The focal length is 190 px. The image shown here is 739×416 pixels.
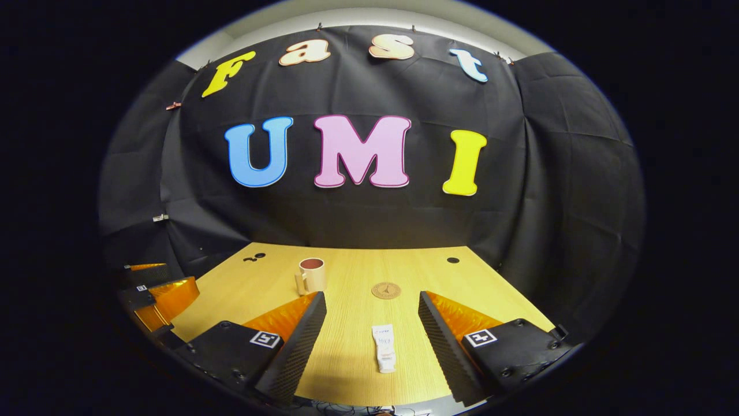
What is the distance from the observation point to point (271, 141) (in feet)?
1.968

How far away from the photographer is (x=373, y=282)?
586 millimetres

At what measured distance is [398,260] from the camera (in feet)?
2.424

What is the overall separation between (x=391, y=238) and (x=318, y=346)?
0.600 metres

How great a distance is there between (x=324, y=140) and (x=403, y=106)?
0.337 metres

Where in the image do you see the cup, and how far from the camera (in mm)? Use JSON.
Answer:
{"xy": [312, 275], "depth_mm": 502}

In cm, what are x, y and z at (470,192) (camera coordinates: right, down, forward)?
(44.7, -10.3, 73.4)

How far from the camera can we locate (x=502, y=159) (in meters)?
0.673

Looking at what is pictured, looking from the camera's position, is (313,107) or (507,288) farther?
(313,107)

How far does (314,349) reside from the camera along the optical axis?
0.926 feet

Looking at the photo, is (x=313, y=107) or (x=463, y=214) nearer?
(x=313, y=107)

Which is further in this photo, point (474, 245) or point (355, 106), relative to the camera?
point (474, 245)

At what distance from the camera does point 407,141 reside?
65.0 cm

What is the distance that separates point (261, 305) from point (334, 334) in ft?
0.773

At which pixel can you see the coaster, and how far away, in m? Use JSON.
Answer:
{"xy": [386, 290], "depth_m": 0.534}

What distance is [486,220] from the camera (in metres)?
0.791

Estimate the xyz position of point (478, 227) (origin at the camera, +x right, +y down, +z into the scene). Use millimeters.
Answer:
(542, 84, 810)

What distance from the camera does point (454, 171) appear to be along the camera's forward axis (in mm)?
697

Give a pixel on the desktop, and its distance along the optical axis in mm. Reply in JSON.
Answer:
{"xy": [347, 271], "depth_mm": 651}

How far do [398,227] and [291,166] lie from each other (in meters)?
0.525

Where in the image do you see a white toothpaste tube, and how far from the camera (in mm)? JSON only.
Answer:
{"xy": [383, 348], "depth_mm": 294}
